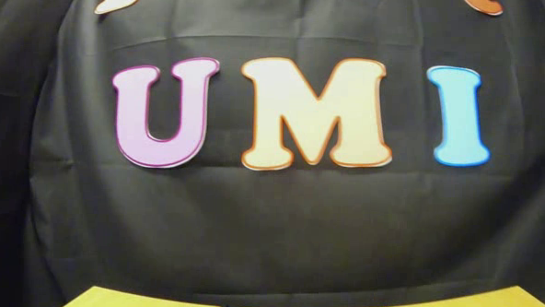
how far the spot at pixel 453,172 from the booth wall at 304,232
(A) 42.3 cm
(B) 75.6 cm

A

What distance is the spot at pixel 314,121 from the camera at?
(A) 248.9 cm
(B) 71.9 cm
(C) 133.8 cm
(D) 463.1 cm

B

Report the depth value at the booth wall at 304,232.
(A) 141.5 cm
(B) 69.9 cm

B

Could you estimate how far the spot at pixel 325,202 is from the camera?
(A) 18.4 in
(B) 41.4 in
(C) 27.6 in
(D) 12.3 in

C

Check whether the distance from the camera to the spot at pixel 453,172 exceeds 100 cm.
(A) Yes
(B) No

B

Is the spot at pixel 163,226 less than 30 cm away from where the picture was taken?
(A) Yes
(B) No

B

